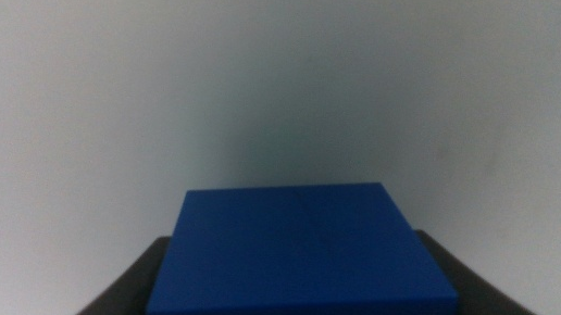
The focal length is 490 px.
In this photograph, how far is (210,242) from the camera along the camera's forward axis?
0.107 metres

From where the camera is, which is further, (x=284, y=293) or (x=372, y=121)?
(x=372, y=121)

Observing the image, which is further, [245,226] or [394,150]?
[394,150]

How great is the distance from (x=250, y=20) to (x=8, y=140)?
0.246 ft

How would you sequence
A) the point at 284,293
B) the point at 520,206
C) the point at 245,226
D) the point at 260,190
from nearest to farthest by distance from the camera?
1. the point at 284,293
2. the point at 245,226
3. the point at 260,190
4. the point at 520,206

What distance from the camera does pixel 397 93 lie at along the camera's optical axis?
141mm

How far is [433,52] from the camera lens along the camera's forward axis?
0.452 feet

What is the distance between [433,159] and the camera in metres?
0.148

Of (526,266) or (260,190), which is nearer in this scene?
(260,190)

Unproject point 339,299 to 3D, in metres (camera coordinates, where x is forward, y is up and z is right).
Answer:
(0.089, -0.025, 0.011)

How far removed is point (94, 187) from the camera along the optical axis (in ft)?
0.466

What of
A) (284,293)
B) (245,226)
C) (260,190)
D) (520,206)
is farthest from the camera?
(520,206)

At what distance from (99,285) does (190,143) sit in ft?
0.177

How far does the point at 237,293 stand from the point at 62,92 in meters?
0.079

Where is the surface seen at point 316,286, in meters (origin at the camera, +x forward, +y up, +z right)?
(0.092, -0.024, 0.007)

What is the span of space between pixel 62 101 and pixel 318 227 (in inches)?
3.05

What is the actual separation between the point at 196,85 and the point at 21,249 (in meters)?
0.073

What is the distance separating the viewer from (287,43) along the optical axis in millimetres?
134

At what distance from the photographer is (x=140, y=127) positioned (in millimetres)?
138

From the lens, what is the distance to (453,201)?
0.153m

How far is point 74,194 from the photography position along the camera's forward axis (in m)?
0.143

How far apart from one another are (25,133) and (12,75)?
0.016 m

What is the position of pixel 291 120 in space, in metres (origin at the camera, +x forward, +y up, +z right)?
(0.141, 0.011, 0.003)
